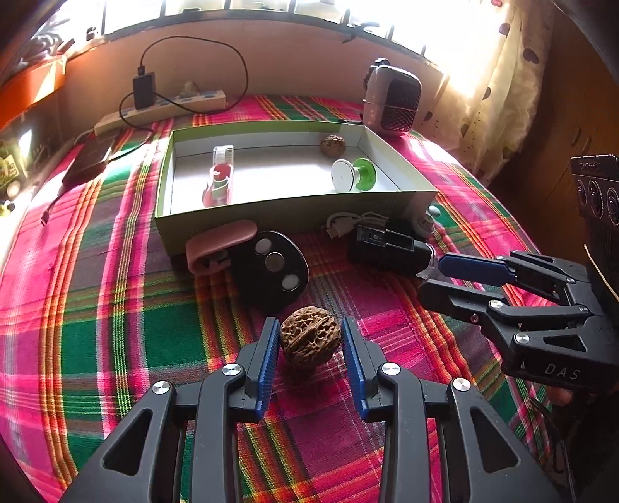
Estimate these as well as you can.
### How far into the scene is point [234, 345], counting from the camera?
12.0 cm.

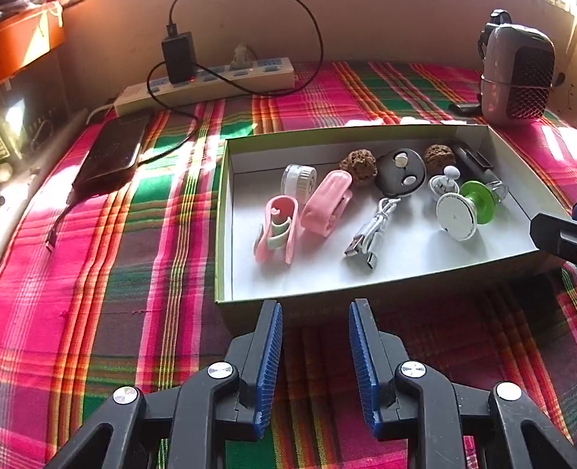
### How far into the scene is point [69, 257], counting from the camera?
21.5 cm.

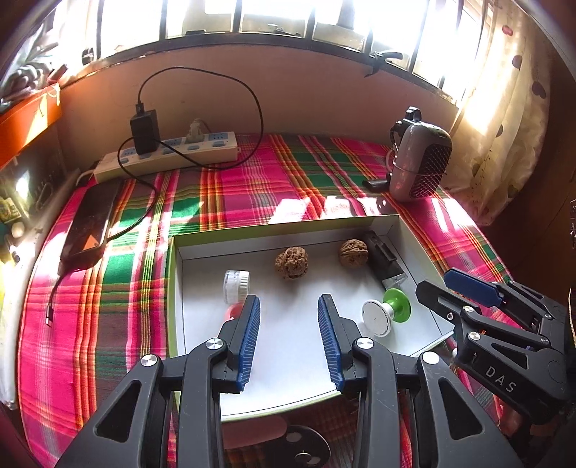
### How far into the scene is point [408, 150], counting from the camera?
25.5 cm.

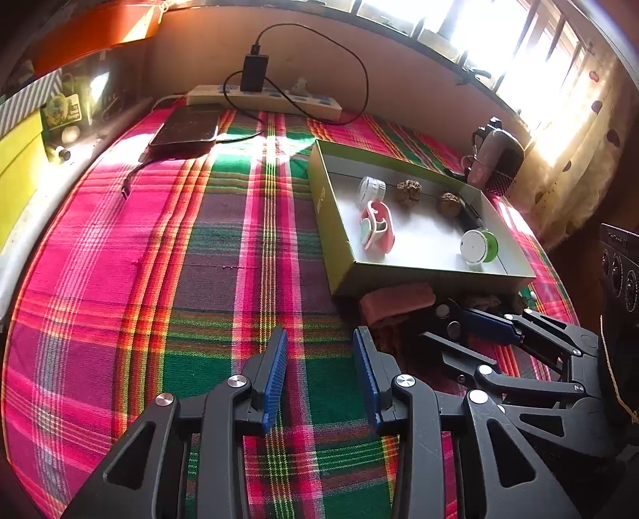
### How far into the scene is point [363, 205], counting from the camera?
20.7 cm.

